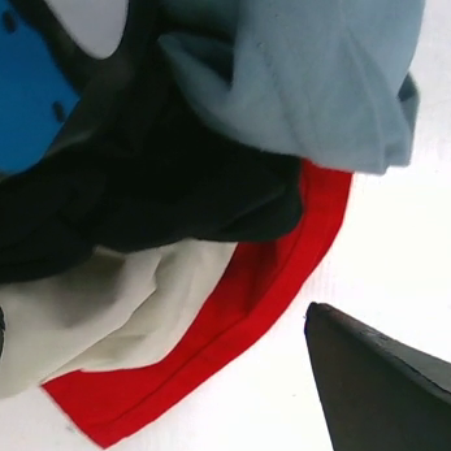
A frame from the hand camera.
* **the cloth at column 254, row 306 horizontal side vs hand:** Right.
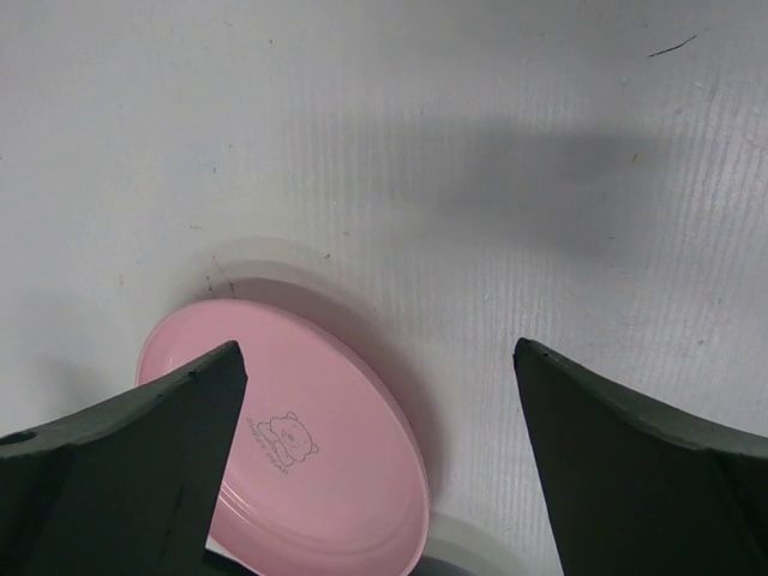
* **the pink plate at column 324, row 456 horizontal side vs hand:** Left.
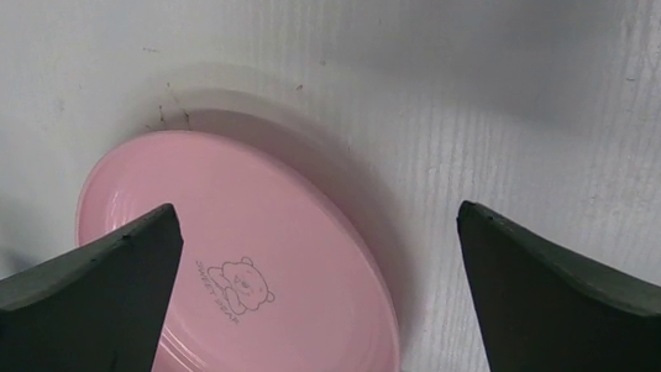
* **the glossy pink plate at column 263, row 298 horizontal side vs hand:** Left.
